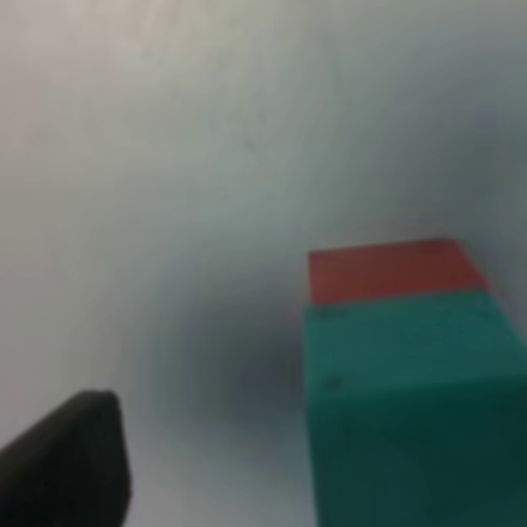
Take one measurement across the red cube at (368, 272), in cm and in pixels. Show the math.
Actual span ≈ 4.0 cm
Edge pixels: (310, 278), (473, 263)
Span in the image = √((473 - 310)² + (278 - 263)²) = 164 px
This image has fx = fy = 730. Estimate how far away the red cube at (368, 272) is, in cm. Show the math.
Distance from the camera = focal length × actual span / span in the image = 730 × 4.0 / 164 = 17.8 cm
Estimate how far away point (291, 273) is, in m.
0.194
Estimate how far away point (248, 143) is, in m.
0.184
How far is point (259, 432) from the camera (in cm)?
20.4
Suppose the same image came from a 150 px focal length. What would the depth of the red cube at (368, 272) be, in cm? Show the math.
Distance from the camera = focal length × actual span / span in the image = 150 × 4.0 / 164 = 3.7 cm
